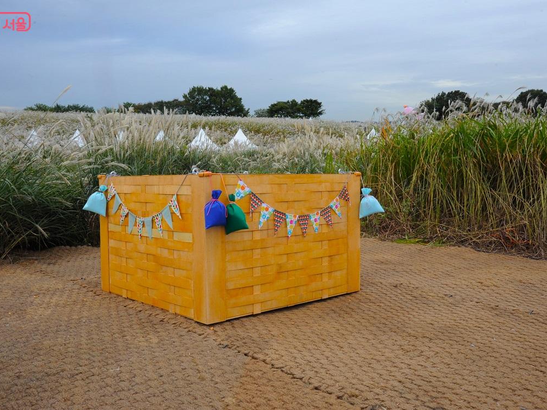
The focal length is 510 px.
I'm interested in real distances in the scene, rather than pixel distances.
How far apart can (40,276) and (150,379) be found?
7.48 feet

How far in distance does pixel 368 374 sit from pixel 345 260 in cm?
144

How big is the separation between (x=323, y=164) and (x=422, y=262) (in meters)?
2.45

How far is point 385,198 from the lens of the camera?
6.22m

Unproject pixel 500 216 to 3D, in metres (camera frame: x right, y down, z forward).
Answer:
(2.30, 0.12, 5.23)

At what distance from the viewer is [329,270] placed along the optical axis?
353cm

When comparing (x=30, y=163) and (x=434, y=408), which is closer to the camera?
(x=434, y=408)

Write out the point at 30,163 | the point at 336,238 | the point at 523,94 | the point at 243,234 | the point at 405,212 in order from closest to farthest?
the point at 243,234 < the point at 336,238 < the point at 30,163 < the point at 405,212 < the point at 523,94

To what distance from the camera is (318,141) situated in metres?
7.81

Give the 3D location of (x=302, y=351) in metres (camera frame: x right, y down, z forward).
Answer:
(0.14, 0.72, 2.52)

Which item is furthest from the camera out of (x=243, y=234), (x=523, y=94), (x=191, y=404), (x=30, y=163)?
(x=523, y=94)

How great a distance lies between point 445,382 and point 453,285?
1.86 m

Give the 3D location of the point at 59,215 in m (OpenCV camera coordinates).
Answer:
(-2.04, 0.10, 4.83)

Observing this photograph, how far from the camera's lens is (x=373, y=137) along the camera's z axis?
6.79 m

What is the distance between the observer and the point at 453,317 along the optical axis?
3183mm

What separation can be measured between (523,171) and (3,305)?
4599mm

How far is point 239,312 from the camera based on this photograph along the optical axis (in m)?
3.01

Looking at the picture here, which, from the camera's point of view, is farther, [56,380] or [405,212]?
[405,212]

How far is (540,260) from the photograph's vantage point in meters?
4.72

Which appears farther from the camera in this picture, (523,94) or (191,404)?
(523,94)

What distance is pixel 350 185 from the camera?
3708mm

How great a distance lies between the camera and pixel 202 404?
198cm

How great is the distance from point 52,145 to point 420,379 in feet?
15.6
